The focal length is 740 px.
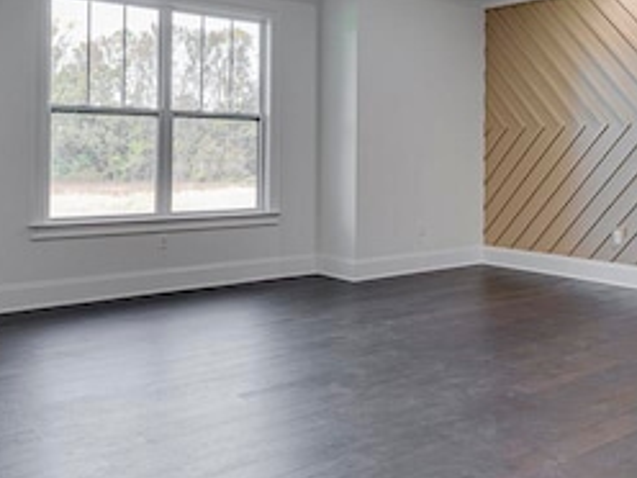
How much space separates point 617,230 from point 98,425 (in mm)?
4393

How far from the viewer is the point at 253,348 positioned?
4.68 meters

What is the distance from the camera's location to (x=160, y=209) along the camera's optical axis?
6.62 meters

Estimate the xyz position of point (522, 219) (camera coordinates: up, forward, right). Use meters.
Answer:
(0.18, 7.09, 2.02)

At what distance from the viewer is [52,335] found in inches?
208

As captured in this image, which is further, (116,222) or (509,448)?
(116,222)

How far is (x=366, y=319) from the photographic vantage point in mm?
5266

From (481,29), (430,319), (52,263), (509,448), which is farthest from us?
(481,29)

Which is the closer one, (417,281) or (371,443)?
(371,443)

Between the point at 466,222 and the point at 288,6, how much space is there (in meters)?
2.70

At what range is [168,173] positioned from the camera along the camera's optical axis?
6610mm

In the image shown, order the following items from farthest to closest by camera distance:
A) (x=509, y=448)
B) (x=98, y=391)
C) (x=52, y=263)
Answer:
(x=52, y=263) → (x=98, y=391) → (x=509, y=448)

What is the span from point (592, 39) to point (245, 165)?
10.9 feet

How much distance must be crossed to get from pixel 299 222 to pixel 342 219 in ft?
1.60

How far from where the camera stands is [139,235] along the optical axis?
651 cm

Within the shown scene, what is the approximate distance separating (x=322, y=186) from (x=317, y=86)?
96 centimetres

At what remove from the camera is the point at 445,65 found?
23.5ft

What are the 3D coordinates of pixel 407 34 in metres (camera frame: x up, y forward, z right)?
(1.94, 6.90, 0.85)

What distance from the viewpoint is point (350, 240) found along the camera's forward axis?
6877mm

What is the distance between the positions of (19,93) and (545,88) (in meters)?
4.31

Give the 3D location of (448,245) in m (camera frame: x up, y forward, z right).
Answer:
(-0.06, 7.34, 1.31)

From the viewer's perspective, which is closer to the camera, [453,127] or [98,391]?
[98,391]

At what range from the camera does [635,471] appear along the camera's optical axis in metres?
2.64
